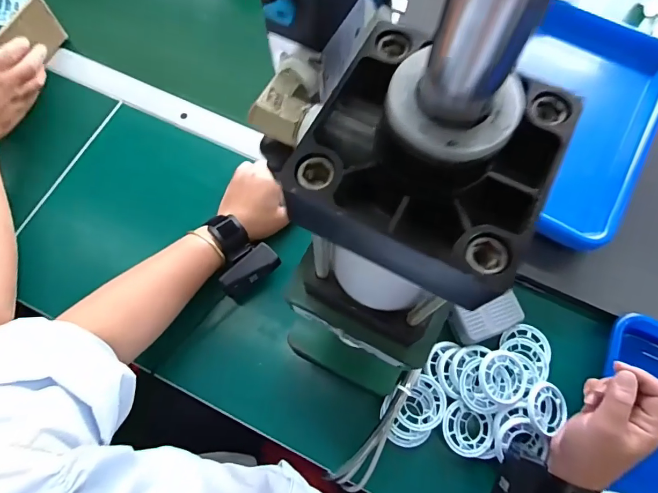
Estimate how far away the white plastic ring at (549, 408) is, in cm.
44.3
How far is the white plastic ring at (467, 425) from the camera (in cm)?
44.0
